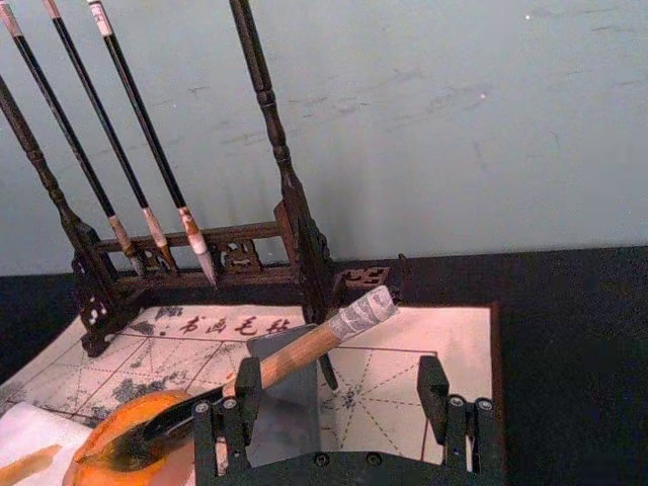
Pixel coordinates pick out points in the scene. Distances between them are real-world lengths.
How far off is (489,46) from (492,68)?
1.7 centimetres

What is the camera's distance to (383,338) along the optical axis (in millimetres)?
331

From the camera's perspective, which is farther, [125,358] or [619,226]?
[125,358]

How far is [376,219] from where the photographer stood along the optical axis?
432 mm

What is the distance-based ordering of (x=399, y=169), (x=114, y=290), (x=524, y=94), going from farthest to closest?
(x=114, y=290) → (x=399, y=169) → (x=524, y=94)

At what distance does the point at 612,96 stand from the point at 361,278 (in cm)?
26.2

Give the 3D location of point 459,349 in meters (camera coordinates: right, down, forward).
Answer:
(0.103, 0.080, 0.298)

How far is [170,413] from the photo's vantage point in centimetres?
24.2

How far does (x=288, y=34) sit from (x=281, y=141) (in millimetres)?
134

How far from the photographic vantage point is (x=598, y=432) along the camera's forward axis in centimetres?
22.3

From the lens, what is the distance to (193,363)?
36.6cm

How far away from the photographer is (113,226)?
368mm

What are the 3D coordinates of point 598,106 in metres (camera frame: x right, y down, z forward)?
(0.221, -0.109, 0.315)

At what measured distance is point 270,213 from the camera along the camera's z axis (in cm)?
47.5

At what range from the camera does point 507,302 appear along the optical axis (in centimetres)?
33.3

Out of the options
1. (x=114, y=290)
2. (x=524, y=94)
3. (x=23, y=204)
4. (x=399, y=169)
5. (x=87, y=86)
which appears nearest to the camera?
(x=87, y=86)

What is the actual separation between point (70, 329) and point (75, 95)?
0.924 feet

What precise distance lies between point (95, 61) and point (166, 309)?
0.955 ft

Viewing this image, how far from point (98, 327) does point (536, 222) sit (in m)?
0.456

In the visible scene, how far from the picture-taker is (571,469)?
0.695 ft

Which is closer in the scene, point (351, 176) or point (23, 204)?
point (351, 176)

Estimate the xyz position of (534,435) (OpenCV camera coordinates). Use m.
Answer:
(0.125, 0.113, 0.232)

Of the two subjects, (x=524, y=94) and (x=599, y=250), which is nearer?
(x=524, y=94)
